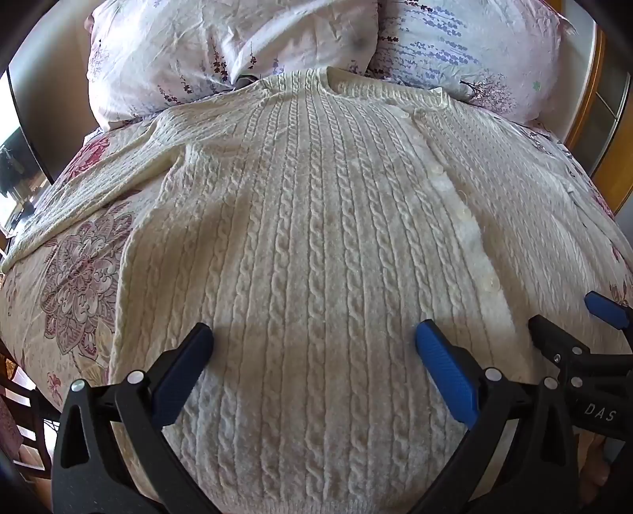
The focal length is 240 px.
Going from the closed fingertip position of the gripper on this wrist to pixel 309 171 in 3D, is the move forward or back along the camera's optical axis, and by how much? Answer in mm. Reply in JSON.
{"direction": "forward", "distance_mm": 35}

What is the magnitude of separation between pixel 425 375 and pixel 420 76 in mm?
398

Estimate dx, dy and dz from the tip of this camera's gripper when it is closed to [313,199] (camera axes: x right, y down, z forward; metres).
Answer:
(-0.001, -0.071, 0.019)

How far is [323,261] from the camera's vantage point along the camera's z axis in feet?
0.41

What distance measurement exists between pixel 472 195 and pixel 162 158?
10.31 inches

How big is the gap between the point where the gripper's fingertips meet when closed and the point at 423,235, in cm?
7.9

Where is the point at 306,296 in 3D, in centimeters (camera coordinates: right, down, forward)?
(-0.4, 1.9, 11.4)

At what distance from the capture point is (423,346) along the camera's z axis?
3.65 inches

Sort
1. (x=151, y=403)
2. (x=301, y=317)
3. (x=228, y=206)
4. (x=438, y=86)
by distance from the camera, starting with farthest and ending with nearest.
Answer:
(x=438, y=86) → (x=228, y=206) → (x=301, y=317) → (x=151, y=403)

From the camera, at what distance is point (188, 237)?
0.13m

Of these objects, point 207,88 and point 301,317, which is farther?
point 207,88

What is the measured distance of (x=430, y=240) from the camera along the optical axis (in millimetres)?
130

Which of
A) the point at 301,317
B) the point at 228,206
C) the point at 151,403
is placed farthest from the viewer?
the point at 228,206

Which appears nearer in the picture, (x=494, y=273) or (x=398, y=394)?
(x=398, y=394)

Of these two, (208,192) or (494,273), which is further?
(208,192)

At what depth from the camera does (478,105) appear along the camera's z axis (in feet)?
0.97

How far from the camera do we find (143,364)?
0.09 m

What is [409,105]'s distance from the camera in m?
0.26

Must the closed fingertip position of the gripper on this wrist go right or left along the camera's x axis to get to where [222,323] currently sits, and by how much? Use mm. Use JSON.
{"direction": "left", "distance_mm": 44}

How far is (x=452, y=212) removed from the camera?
14.3 centimetres

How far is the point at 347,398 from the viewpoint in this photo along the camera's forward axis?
0.288 feet

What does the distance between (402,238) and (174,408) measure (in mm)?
135

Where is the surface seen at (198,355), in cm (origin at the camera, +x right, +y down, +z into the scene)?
(-4.8, 4.0, 8.6)

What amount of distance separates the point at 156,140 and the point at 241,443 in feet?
0.97

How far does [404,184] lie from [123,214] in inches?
8.94

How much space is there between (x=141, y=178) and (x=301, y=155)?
148 millimetres

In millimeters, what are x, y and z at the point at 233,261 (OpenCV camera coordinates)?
(-44, 3, 127)
